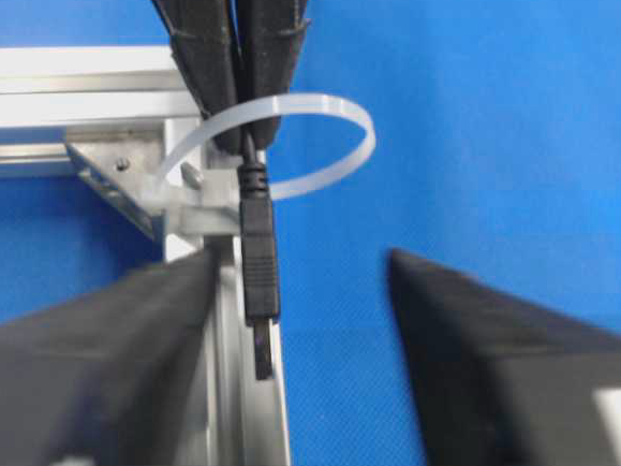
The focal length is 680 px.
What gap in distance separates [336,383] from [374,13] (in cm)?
15.3

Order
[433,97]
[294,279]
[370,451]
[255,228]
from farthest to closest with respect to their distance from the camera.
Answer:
[433,97] > [294,279] > [370,451] > [255,228]

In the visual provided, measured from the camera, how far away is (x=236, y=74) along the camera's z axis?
0.155 meters

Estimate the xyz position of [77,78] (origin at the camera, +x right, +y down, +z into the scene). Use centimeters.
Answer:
(-7.2, -4.8, 21.0)

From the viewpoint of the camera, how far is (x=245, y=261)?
159 mm

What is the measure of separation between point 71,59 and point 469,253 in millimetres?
142

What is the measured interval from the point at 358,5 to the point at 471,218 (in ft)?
0.337

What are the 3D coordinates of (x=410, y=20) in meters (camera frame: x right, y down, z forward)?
(0.040, -0.085, 0.276)

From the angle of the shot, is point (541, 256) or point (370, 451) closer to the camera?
point (370, 451)

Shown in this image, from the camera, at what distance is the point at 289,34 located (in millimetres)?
152

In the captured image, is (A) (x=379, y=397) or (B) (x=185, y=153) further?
(A) (x=379, y=397)

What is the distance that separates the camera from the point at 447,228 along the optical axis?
232 mm

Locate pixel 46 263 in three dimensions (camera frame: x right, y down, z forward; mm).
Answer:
(-83, 10, 211)

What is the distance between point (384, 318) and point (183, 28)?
0.110 m

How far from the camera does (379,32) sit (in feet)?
0.889

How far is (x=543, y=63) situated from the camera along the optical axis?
0.895 feet

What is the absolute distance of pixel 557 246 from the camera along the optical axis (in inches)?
9.18

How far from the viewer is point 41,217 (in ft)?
0.718

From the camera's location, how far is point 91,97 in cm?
20.4

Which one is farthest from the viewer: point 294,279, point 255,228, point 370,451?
point 294,279

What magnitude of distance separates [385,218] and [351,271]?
2.4 cm

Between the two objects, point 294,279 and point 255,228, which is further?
point 294,279

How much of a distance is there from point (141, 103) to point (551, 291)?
144 mm
